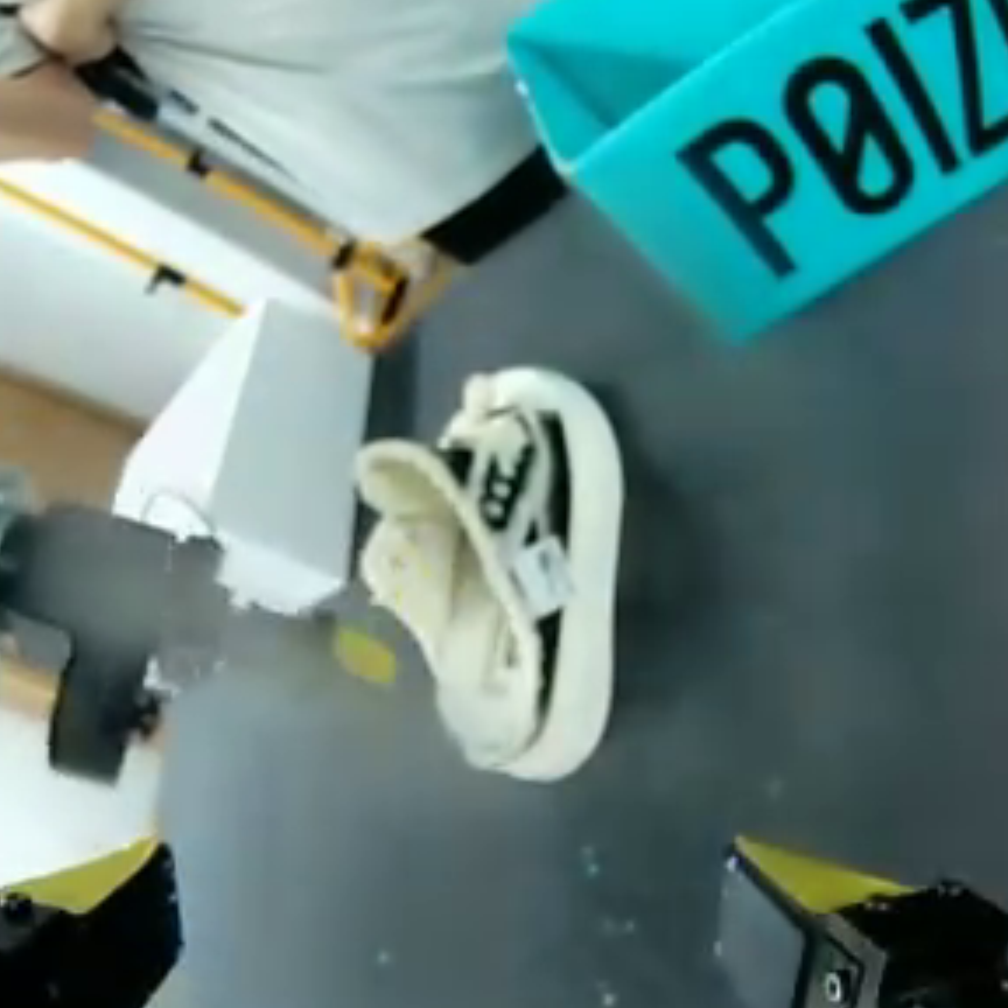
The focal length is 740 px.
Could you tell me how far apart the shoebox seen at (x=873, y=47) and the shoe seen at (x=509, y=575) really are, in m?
0.323 m
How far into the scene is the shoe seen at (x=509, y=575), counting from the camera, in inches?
14.4 in
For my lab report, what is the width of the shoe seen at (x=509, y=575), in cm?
14.4 cm
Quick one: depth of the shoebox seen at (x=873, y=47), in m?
0.226 m
